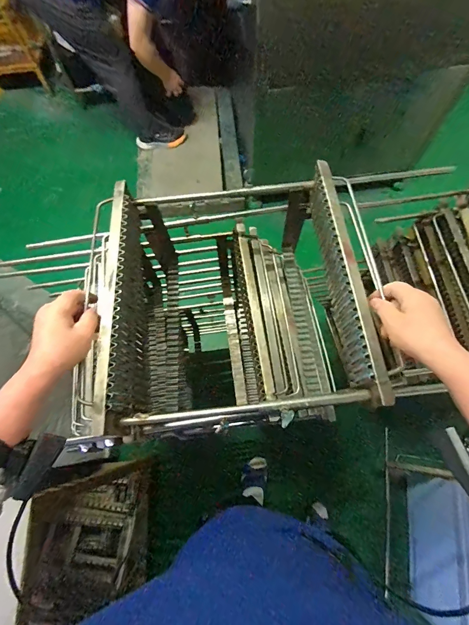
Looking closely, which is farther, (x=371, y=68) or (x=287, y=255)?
(x=371, y=68)

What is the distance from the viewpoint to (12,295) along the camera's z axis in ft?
2.674

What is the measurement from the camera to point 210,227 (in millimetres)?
728

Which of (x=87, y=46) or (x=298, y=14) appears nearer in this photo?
(x=298, y=14)

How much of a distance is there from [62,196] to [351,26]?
210.4 cm

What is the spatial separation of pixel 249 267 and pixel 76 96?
8.200 ft

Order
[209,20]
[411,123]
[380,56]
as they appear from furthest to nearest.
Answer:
[209,20] → [411,123] → [380,56]

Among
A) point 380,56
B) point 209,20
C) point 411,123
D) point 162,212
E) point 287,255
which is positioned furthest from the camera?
point 209,20

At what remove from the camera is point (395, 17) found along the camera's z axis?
1116 mm

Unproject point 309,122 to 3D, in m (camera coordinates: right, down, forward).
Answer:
(0.329, -0.833, 1.348)

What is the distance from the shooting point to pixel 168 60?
1.682 m

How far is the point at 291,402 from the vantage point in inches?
16.93

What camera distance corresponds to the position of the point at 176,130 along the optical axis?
1.939 meters

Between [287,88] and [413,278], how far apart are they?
3.053ft

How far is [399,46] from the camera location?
1193mm

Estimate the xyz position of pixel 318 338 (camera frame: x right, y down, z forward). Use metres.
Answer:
(0.208, 0.065, 0.762)

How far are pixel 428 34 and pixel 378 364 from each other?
57.98 inches

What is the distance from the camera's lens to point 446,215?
796 millimetres

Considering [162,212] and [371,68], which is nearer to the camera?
[162,212]

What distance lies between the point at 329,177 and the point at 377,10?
1039 mm

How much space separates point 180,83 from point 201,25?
0.282 meters

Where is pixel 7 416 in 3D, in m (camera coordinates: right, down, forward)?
(-0.263, 0.121, 0.357)

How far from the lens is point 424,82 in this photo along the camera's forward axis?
1.278m
